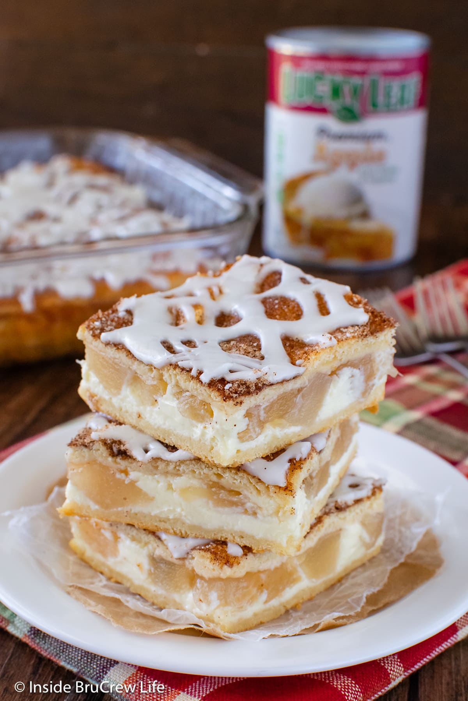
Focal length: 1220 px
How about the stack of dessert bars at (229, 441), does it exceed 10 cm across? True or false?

false

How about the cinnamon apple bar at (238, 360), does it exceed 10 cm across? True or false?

false

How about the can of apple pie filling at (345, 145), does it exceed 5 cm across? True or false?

true

